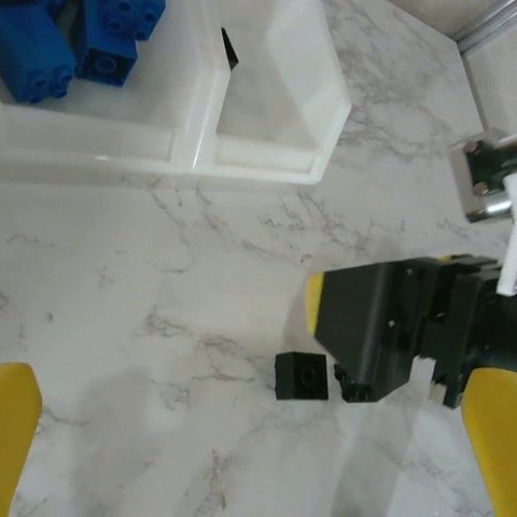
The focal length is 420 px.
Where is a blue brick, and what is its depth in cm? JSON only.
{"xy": [105, 54], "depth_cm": 26.4}
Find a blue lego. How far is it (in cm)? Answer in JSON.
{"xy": [36, 61], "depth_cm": 23.1}
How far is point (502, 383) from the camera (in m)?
0.081
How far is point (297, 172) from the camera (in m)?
0.327
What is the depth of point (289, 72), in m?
0.355
